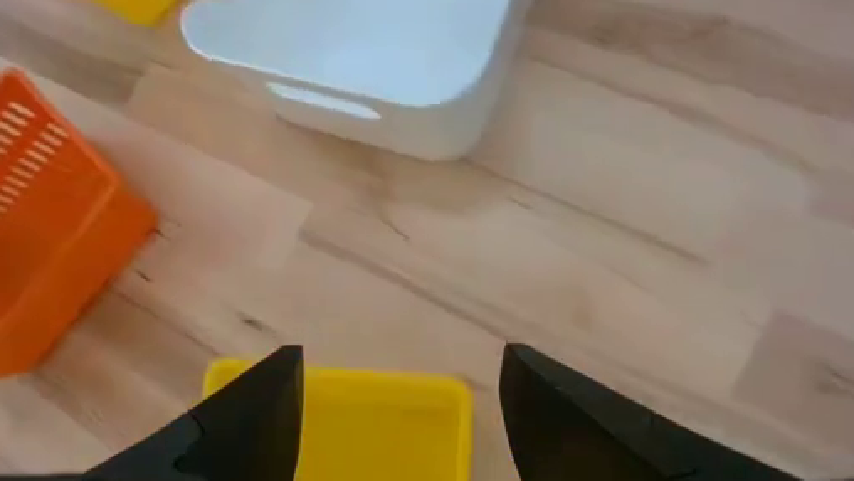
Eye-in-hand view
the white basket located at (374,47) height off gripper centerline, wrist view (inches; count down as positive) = -2.7
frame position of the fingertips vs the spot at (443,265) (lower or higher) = lower
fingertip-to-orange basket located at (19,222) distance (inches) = 13.5
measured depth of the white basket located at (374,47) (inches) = 11.9
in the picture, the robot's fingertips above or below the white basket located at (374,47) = below
